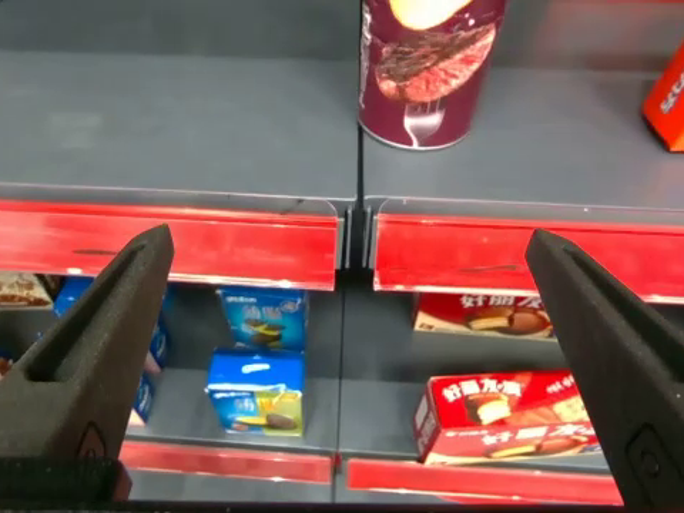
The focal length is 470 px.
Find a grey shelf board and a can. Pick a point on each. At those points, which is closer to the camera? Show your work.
Grey shelf board: at (73, 100), depth: about 29.0 cm
Can: at (428, 37), depth: about 21.1 cm
Comparison: 21.1 < 29.0
Closer: can
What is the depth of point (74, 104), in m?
0.29
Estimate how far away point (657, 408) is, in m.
0.08
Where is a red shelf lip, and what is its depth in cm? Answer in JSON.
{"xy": [260, 248], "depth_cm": 24.4}
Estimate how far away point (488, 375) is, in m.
0.49
